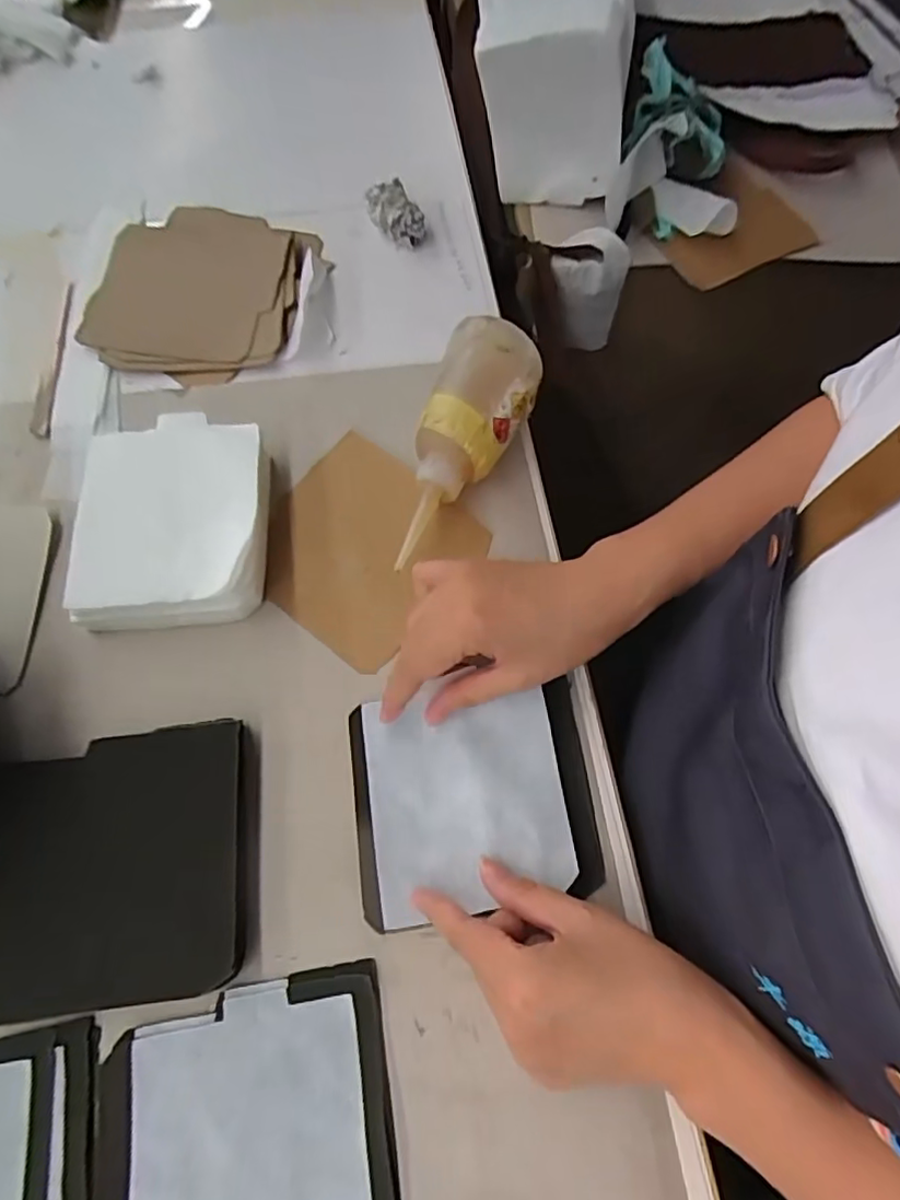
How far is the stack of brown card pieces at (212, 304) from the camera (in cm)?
49.9
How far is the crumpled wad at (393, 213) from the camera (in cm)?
52.7
